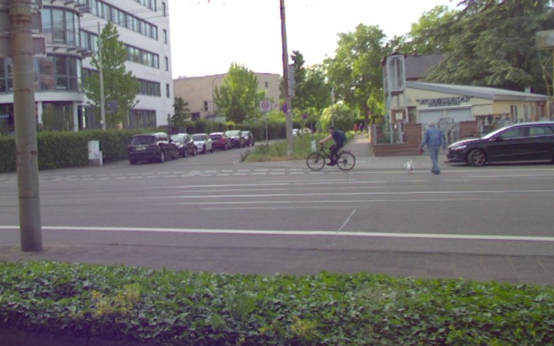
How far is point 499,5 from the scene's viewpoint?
3120 inches

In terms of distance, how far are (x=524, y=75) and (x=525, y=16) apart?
52.2ft

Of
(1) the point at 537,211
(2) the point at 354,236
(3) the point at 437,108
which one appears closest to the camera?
(2) the point at 354,236

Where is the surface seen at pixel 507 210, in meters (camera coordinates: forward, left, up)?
(12.45, -4.06, -0.63)

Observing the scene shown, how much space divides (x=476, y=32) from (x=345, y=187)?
6766 cm

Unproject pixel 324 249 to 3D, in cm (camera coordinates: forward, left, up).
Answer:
(946, -64, -107)

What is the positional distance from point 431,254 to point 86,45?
153ft

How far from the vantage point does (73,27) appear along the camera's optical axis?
41.0 meters

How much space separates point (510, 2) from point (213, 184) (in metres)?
65.9

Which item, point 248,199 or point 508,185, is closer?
point 248,199

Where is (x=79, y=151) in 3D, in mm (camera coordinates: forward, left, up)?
(32212, 10475, 1051)

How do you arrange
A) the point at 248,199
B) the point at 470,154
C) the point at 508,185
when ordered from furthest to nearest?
the point at 470,154 → the point at 508,185 → the point at 248,199

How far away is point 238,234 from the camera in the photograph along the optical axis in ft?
35.0

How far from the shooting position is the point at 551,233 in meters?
10.3

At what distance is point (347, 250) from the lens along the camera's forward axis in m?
9.17

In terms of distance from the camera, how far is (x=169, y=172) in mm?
28143

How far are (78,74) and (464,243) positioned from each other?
119ft

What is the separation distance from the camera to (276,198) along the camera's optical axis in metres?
15.6

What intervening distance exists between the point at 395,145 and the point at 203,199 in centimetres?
1641

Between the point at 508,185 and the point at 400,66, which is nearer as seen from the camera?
the point at 508,185

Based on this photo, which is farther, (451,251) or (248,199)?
(248,199)

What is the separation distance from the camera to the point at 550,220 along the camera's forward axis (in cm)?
1128

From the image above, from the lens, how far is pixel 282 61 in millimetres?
30943
